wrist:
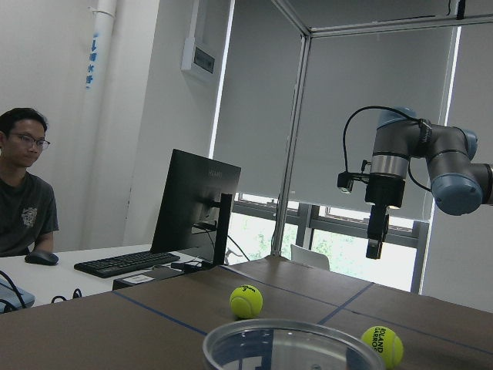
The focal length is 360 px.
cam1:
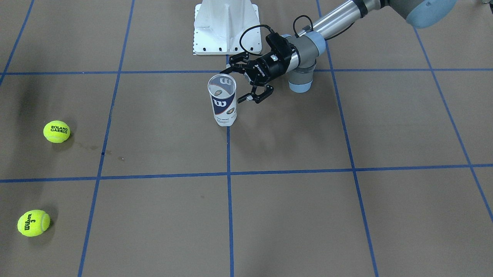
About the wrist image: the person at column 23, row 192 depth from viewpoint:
1.58 m
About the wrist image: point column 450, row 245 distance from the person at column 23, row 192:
2.37 m
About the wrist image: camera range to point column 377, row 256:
0.71 m
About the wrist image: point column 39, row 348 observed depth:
0.51 m
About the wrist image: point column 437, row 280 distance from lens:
2.24 m
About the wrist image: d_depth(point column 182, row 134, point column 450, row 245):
0.52 m
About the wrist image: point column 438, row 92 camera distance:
2.34 m
